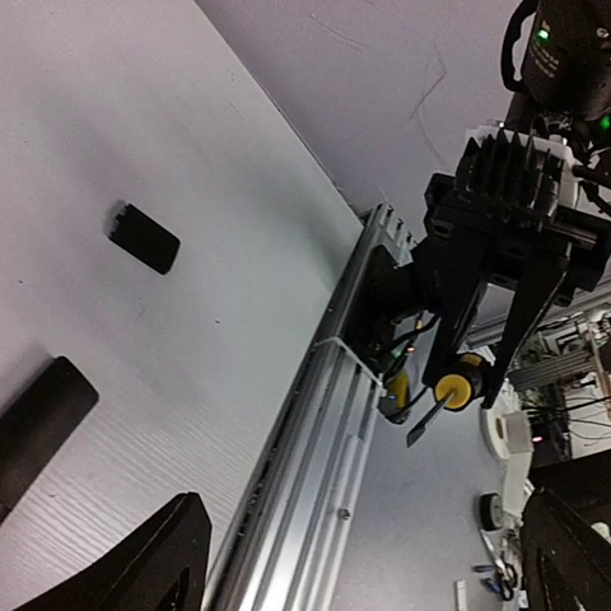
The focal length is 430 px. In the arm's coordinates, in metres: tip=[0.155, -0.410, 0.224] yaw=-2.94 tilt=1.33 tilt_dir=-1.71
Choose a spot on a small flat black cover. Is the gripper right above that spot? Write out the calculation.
Small flat black cover: pixel (144, 238)
Where the gripper would land: (70, 529)
Gap right in the image ≈ -0.024 m (as if seen from straight overhead; perspective puts the point's pixel right of the landing spot)
Gap up in the image ≈ 0.219 m
Image right, in the arm's axes = (cos(yaw), sin(yaw)) = (cos(-2.94), sin(-2.94)) = (-0.980, -0.200)
Image up, in the arm's axes = (-sin(yaw), cos(yaw)) = (0.200, -0.980)
Move = gap right × image right + gap up × image up = -0.024 × (-0.980, -0.200) + 0.219 × (0.200, -0.980) = (0.067, -0.210) m
Goal = tip + move = (0.155, -0.410) + (0.067, -0.210) = (0.222, -0.620) m
Length of the move = √(0.067² + (-0.210)²) = 0.220 m
Lined up (within 0.02 m)? 0.220 ≥ 0.02, so no
